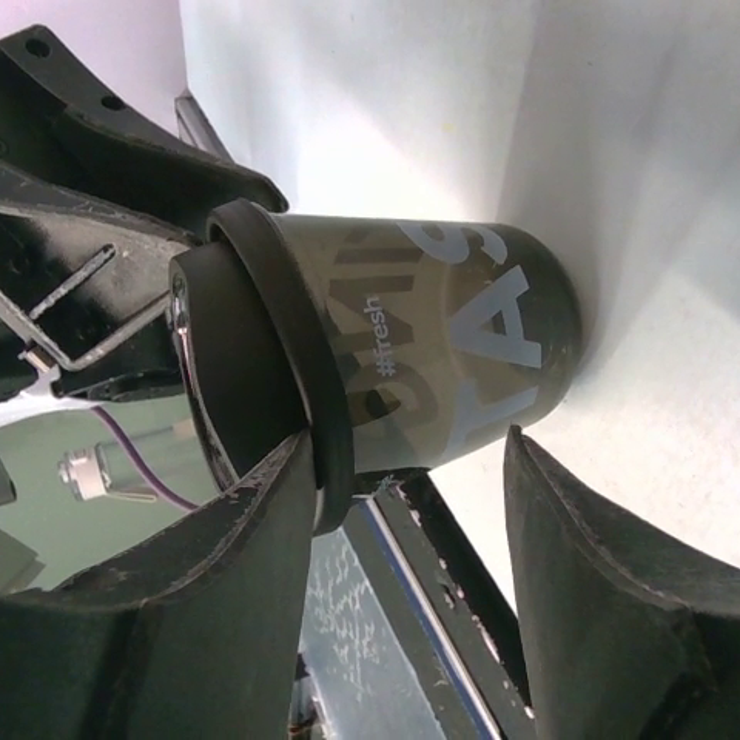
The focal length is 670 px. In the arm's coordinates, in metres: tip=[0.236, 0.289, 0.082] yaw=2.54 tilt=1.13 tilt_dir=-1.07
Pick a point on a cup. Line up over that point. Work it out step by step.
Cup: at (437, 347)
Where the gripper would land: (658, 374)
Error right in the image ~ -0.020 m
Error up in the image ~ 0.013 m
Image right, in the arm's axes = (cos(yaw), sin(yaw)) = (cos(2.54), sin(2.54)) = (-0.824, 0.566)
Image up, in the arm's axes = (-sin(yaw), cos(yaw)) = (-0.566, -0.824)
Move = error right * image right + error up * image up = -0.020 * (-0.824, 0.566) + 0.013 * (-0.566, -0.824) = (0.009, -0.022) m
New position = tip + move = (0.236, 0.289) + (0.009, -0.022) = (0.245, 0.267) m
Length of the move = sqrt(0.009**2 + (-0.022)**2) = 0.024 m
Lined up already (within 0.02 m)? 0.024 >= 0.02, so no
